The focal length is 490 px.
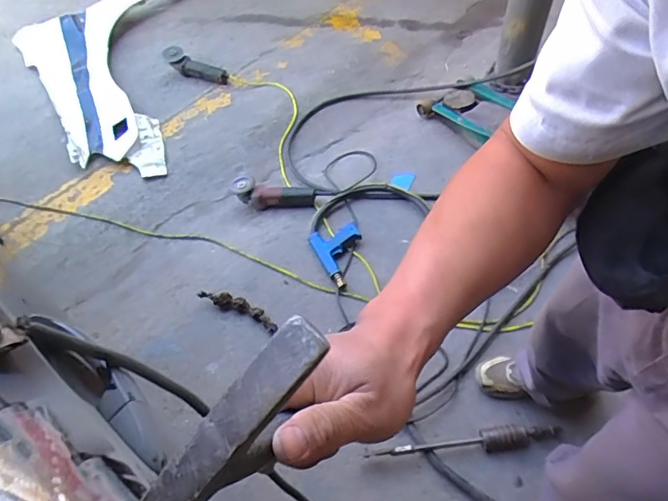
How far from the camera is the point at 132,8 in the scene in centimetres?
204.3

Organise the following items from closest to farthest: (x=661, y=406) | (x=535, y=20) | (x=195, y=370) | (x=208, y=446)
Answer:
(x=208, y=446) < (x=661, y=406) < (x=195, y=370) < (x=535, y=20)

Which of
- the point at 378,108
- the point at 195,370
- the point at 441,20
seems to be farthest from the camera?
the point at 441,20

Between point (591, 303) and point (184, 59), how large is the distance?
5.801 feet

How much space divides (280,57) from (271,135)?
41.6 cm

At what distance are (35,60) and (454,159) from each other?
168.3 cm

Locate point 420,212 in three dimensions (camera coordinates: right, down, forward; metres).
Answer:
(0.274, -0.121, 1.533)

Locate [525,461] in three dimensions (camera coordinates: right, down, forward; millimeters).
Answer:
(434, 477, 1097)

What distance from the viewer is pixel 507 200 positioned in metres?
0.365

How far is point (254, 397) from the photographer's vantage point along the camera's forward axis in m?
0.193

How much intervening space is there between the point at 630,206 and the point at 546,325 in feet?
1.440

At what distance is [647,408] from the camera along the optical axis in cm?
54.1

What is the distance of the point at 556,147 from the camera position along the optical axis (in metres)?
0.344

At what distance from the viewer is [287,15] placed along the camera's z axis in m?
2.054

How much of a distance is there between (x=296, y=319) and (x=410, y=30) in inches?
82.49

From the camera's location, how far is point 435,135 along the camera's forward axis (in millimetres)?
1692

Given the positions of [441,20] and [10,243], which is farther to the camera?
[441,20]

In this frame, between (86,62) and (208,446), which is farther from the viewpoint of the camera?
(86,62)

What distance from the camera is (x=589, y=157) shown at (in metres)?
0.342

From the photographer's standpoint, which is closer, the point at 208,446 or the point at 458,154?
the point at 208,446

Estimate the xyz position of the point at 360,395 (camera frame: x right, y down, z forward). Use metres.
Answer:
(0.015, 0.079, 0.265)

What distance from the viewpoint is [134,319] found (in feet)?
4.509

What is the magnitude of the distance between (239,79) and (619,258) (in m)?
1.741
